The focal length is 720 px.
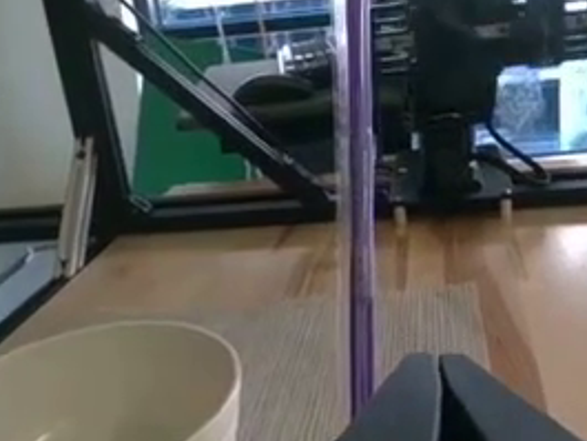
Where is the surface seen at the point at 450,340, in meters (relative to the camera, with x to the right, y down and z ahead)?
(0.111, 0.084, 0.494)

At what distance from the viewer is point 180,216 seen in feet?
2.692

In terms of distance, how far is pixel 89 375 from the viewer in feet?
1.325

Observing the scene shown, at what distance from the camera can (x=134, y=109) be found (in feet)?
2.775

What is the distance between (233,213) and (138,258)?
11.4 centimetres

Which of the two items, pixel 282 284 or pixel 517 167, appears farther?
pixel 517 167

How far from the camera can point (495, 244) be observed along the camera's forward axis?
2.148ft

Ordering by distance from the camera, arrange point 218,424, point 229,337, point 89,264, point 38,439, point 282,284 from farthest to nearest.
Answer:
point 89,264 → point 282,284 → point 229,337 → point 38,439 → point 218,424

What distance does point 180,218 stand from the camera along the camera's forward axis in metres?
0.821

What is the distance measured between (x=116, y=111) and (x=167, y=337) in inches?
18.83

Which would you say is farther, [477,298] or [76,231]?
[76,231]

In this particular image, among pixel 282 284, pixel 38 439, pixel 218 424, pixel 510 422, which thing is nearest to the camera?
pixel 510 422

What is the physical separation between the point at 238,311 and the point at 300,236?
17.4 cm

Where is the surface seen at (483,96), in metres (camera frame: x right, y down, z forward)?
(0.184, -0.119, 0.681)

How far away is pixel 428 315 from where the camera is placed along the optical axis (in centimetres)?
53.3

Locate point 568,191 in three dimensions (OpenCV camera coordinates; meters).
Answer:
(0.289, -0.031, 0.730)

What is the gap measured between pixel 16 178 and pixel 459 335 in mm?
3508

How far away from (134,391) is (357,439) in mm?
345

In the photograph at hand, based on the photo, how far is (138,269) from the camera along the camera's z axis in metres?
0.722

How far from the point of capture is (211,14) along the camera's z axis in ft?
12.286

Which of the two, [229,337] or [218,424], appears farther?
[229,337]

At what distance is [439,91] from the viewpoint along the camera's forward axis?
2.226ft

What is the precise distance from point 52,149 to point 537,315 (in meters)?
3.424
